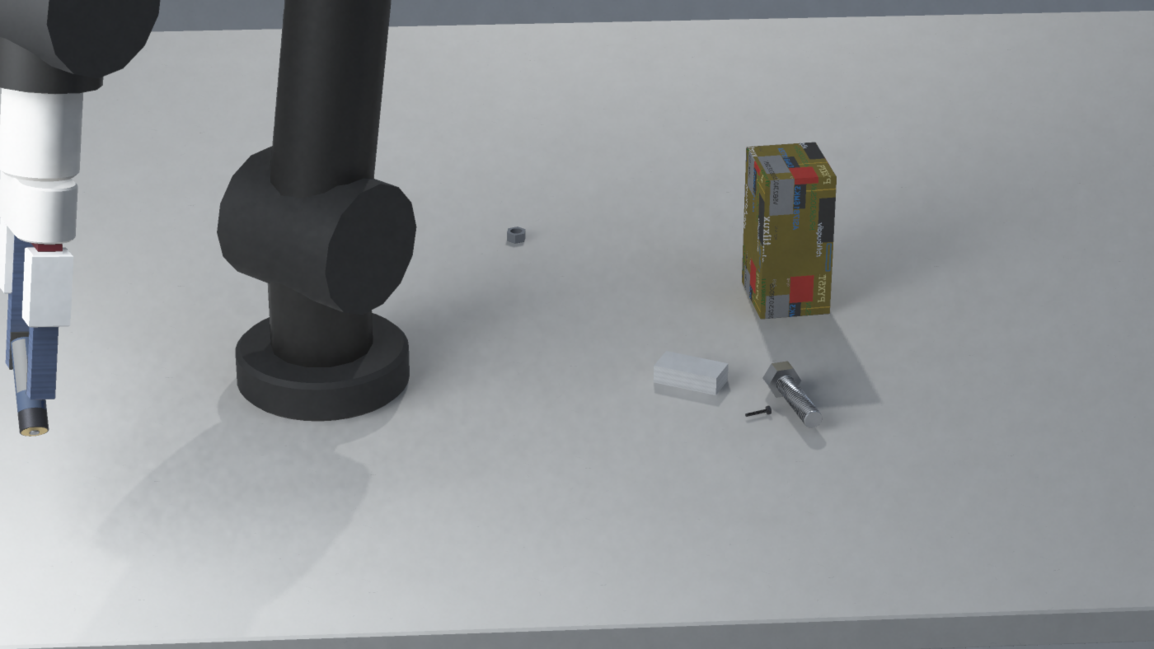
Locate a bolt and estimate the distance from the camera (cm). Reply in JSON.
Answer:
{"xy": [792, 392], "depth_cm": 228.2}

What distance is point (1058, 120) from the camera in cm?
281.4

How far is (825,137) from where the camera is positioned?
2.775 m

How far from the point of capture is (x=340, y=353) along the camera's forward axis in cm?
228.2

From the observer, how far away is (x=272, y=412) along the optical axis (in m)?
2.279

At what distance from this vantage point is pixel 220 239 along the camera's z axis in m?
2.266

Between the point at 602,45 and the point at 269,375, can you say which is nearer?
the point at 269,375

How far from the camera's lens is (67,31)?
75.94 inches

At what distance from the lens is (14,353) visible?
2.061 metres

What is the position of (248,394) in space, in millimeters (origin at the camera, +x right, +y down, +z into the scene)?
(-265, 56, 2293)

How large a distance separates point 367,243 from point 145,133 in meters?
0.617

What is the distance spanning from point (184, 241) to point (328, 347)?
1.126ft

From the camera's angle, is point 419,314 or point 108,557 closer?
point 108,557

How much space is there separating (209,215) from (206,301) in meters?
0.175

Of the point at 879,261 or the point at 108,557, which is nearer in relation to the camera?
the point at 108,557

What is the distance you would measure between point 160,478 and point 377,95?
342 millimetres

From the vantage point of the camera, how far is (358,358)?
7.533ft

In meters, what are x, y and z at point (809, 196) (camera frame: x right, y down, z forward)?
(0.196, -0.108, 2.387)

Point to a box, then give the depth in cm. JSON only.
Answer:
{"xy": [788, 230], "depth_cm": 239.8}
